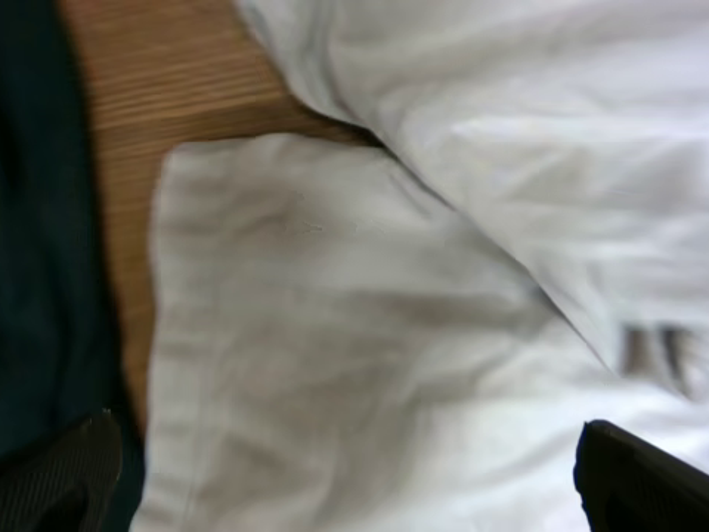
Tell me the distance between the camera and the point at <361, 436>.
23.5 cm
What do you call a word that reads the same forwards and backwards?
A word that reads the same in both directions is called a palindrome.
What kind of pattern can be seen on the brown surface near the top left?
It has a wood grain pattern of fine streaks.
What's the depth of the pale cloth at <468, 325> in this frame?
21.7 cm
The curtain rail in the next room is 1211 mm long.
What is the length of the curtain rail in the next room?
1211 mm
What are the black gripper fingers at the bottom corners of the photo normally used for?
Grasping and holding objects
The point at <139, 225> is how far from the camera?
21.8 cm
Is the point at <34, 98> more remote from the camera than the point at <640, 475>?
yes
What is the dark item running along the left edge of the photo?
It looks like a piece of dark fabric.
